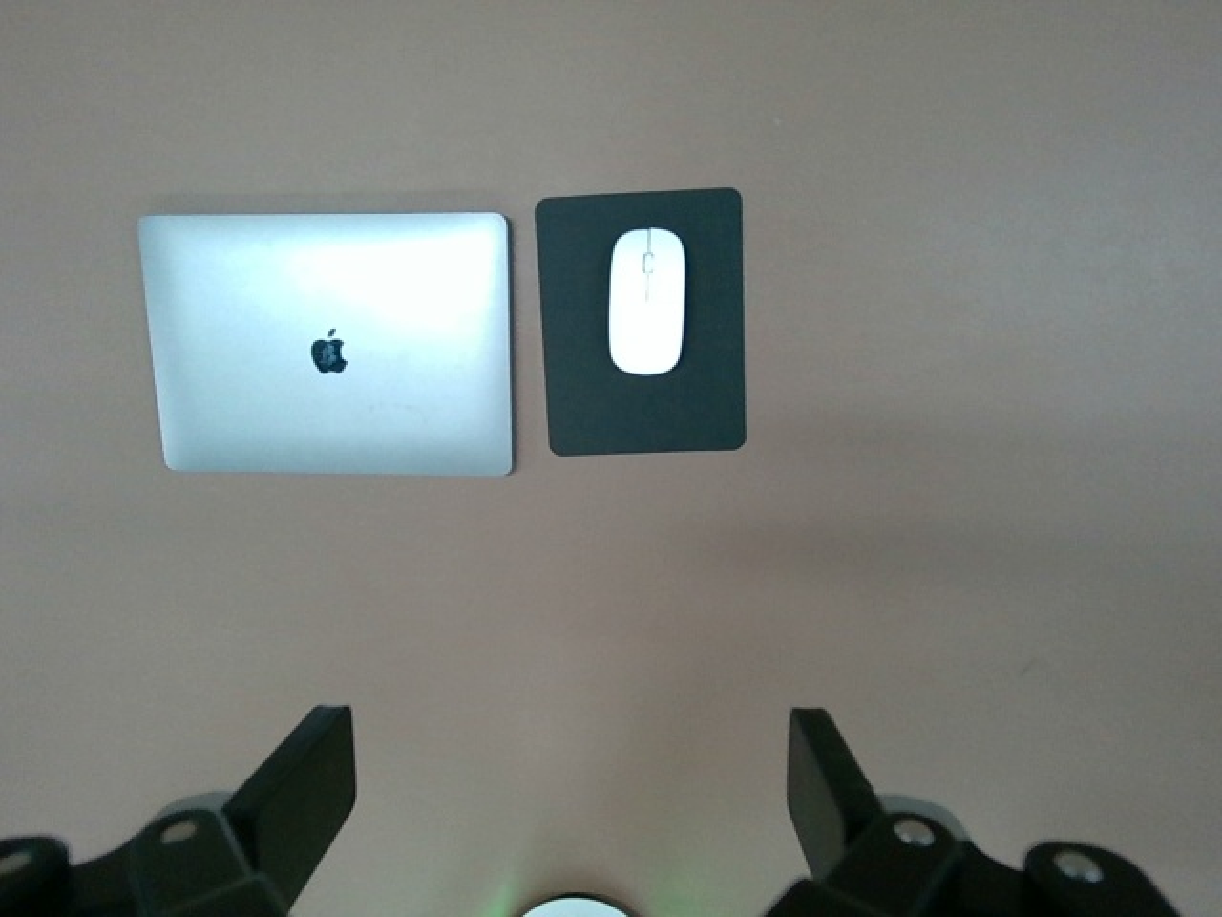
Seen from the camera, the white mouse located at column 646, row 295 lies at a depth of 58.3 centimeters.
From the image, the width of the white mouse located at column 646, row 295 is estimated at 5.9 centimeters.
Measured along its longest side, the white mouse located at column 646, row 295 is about 11.5 centimeters.
